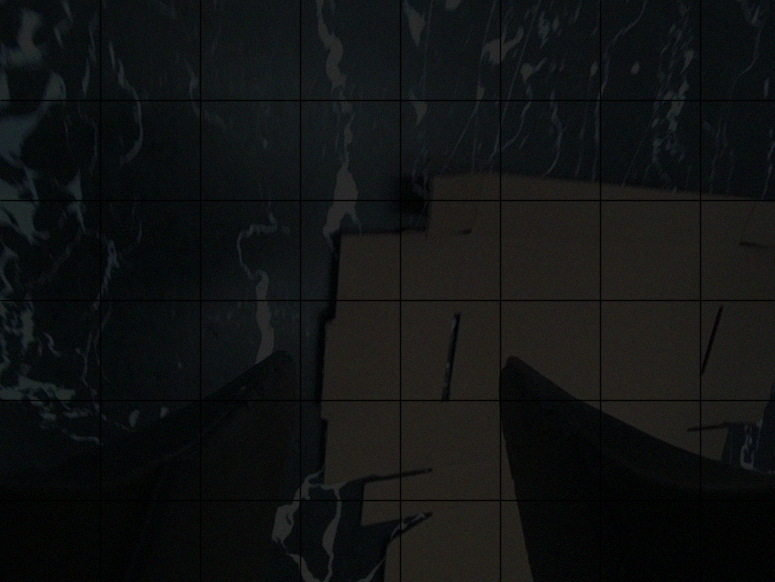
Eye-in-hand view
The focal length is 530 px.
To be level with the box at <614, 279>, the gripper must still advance 117 millimeters.
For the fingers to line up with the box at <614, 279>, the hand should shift 123 millimeters right.
